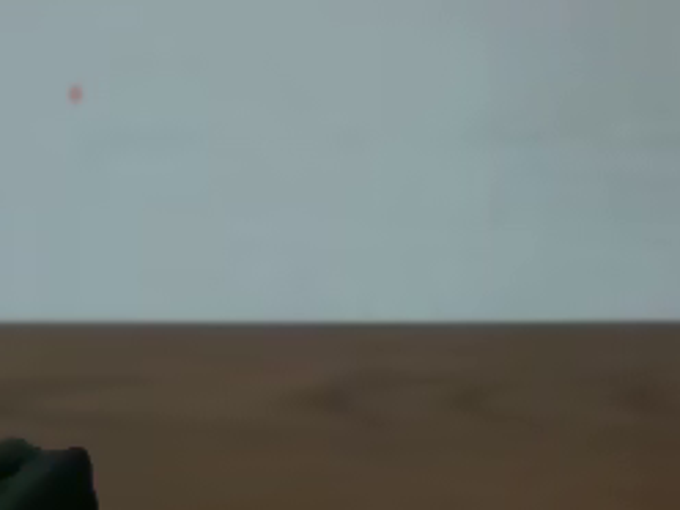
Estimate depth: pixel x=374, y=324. ~67.4 centimetres
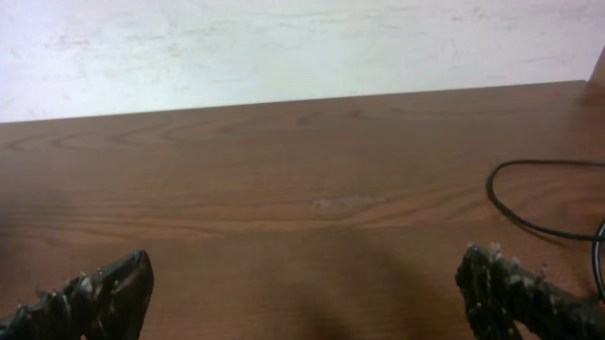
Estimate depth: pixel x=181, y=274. ~29.7 centimetres
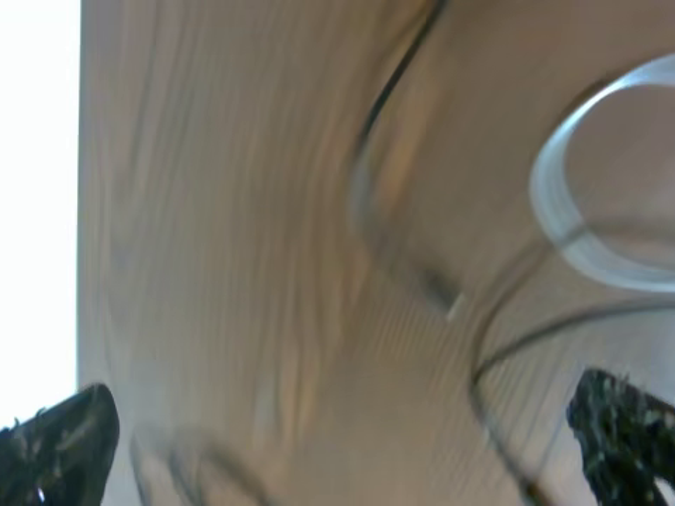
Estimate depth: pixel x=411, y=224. ~29.3 centimetres
